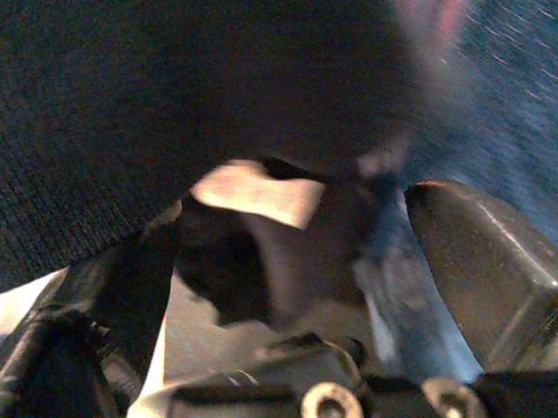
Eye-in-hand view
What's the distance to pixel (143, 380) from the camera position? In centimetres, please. 7.3 centimetres
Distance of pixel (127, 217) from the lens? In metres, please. 0.066 metres
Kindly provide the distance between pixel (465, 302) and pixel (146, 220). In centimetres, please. 7.1 centimetres
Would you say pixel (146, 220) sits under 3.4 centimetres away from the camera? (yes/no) no
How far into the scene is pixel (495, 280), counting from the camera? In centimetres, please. 6.7 centimetres
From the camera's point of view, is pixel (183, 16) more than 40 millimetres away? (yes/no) yes
